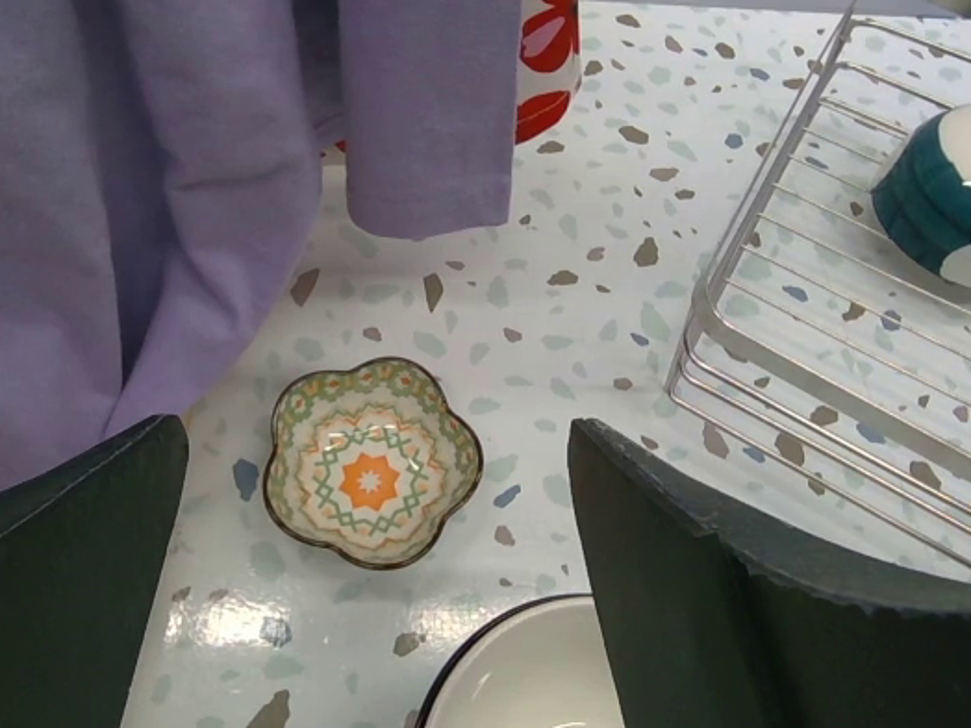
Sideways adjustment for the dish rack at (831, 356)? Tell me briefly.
Maybe 24.9 cm right.

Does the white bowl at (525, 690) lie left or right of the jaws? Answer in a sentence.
It's right for the white bowl at (525, 690).

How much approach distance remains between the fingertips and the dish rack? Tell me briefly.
About 17.6 cm along the axis.

